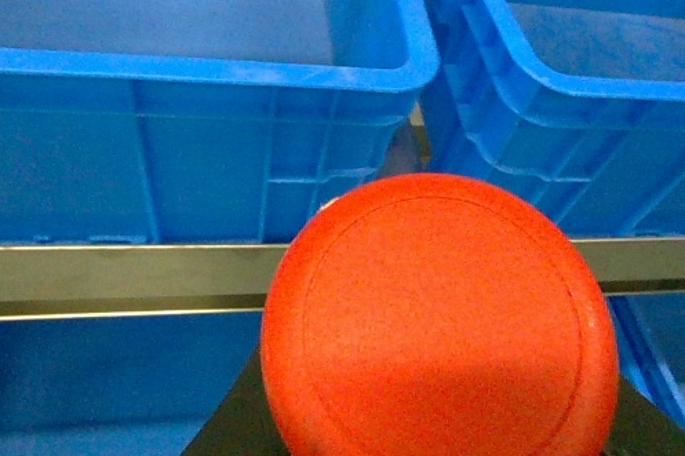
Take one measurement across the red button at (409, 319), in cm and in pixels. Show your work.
True size: about 4.0 cm
Edges: (262, 319), (611, 319)
Apparent size = 611 - 262 = 349 px
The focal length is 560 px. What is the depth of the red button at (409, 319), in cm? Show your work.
Depth = focal length * true size / apparent size = 560 * 4.0 / 349 = 6.4 cm
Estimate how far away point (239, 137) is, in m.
0.28
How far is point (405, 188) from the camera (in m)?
0.07
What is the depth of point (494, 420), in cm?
5.6
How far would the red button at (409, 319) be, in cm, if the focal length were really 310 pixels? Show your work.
Depth = focal length * true size / apparent size = 310 * 4.0 / 349 = 3.6 cm
